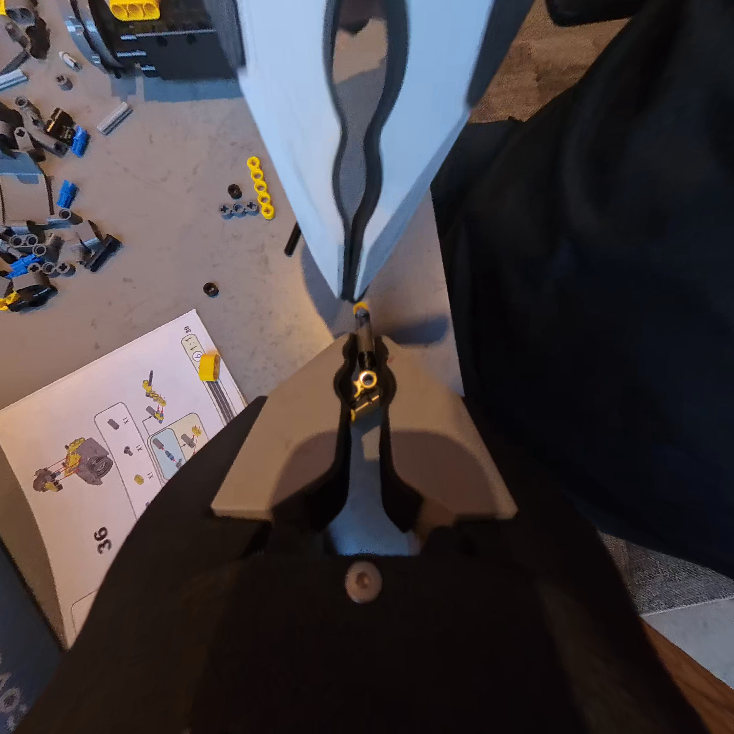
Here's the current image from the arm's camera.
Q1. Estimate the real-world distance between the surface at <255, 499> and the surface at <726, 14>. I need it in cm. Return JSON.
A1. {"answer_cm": 21.6}

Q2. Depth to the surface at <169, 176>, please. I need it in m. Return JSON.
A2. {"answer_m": 0.191}

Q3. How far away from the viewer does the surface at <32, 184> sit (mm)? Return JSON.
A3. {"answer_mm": 183}

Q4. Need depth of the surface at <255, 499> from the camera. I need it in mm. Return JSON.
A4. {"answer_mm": 66}

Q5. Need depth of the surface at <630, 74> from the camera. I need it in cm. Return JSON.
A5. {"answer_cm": 13.5}

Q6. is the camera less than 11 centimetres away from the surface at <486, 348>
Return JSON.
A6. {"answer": false}

